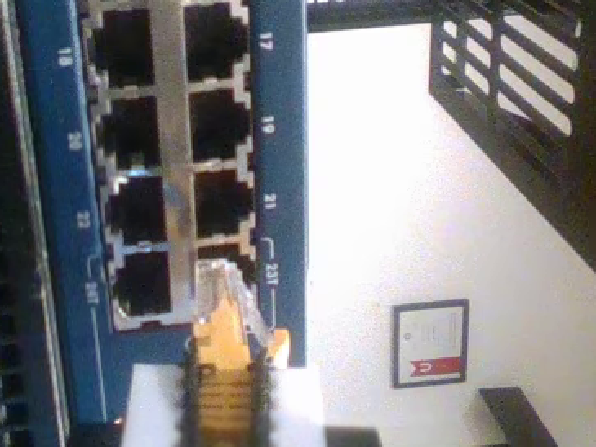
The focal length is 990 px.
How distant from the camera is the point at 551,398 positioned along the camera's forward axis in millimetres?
3783

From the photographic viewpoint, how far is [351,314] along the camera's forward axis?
11.298 ft

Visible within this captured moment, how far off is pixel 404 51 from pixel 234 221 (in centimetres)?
277.1

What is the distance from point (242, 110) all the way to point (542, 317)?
353.5cm

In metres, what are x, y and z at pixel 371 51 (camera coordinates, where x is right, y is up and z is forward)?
(0.212, 0.496, 2.861)

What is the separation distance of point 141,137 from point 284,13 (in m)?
0.031

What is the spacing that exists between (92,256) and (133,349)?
0.067 feet

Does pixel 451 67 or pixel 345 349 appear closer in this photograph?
pixel 451 67

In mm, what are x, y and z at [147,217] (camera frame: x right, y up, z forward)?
(-25, 1, 166)

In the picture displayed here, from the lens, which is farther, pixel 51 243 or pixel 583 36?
pixel 583 36

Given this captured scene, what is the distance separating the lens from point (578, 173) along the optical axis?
16.35 inches

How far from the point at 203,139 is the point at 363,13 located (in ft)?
2.342

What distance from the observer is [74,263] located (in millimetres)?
165

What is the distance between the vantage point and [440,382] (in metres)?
3.701

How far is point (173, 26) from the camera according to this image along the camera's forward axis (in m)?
0.150

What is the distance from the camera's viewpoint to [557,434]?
12.040 feet

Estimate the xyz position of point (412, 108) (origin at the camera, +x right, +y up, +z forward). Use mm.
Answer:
(341, 344, 2985)

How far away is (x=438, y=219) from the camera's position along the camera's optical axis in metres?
3.244

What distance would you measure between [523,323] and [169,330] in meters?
3.508

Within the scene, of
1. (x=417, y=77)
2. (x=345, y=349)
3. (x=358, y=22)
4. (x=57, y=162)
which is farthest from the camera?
(x=345, y=349)

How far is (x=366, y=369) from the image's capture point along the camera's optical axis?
3.598 m

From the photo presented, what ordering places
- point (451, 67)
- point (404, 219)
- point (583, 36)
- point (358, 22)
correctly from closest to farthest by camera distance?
point (583, 36) < point (451, 67) < point (358, 22) < point (404, 219)

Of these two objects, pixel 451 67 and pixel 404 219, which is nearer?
pixel 451 67
